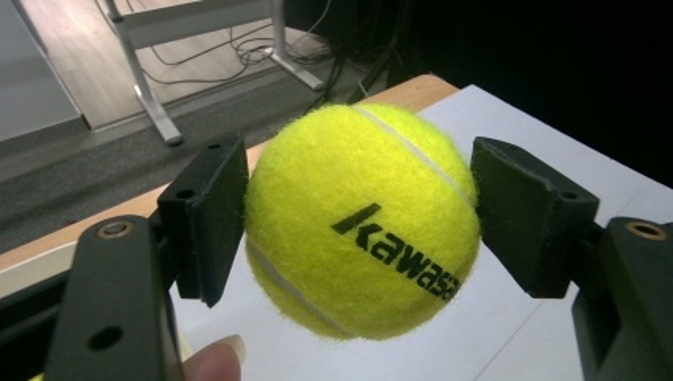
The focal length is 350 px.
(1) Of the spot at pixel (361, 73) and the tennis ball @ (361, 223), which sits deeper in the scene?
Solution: The spot at pixel (361, 73).
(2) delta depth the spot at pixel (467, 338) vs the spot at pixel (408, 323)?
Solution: Approximately 22.7 cm.
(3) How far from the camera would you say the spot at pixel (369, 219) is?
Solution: Approximately 8.1 cm.
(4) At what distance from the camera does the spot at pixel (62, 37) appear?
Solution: Approximately 215.1 cm.
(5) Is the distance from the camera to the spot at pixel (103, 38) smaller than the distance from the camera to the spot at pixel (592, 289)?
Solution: No.
